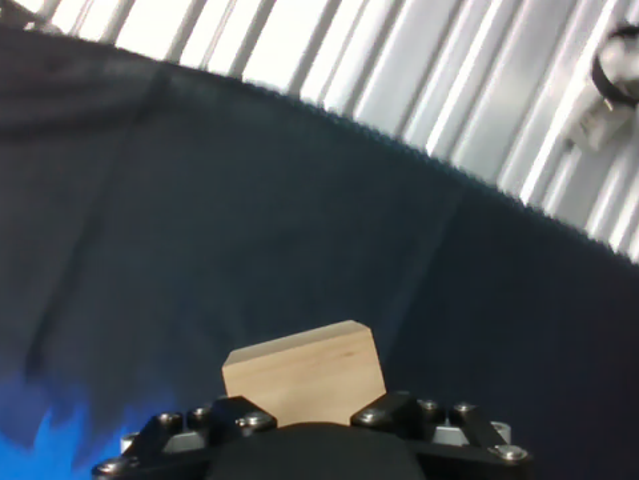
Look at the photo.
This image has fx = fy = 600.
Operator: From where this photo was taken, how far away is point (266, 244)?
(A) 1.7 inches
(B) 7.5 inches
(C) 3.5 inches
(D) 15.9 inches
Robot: (D)
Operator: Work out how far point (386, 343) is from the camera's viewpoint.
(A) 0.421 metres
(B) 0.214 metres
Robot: (A)
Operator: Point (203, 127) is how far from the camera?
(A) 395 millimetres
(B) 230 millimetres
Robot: (A)
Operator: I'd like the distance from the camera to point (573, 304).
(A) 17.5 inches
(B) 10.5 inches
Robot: (A)
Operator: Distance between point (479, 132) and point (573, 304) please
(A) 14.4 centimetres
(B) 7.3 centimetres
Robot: (A)
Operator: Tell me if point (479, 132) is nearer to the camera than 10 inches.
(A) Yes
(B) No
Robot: (B)
